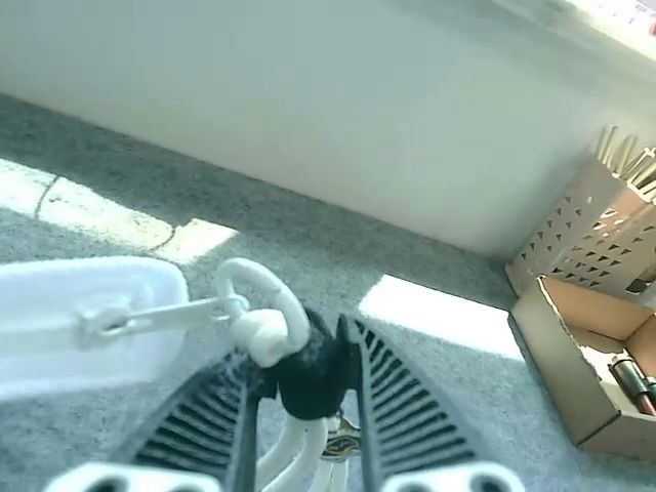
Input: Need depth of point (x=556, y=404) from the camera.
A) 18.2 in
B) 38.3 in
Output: A
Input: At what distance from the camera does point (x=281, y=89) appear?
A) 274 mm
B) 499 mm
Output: B
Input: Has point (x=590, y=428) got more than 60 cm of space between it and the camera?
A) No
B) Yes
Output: A
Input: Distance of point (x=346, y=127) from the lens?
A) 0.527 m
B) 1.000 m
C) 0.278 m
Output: A
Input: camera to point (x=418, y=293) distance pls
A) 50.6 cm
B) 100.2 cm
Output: A
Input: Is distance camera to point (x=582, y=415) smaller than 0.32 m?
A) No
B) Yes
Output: A
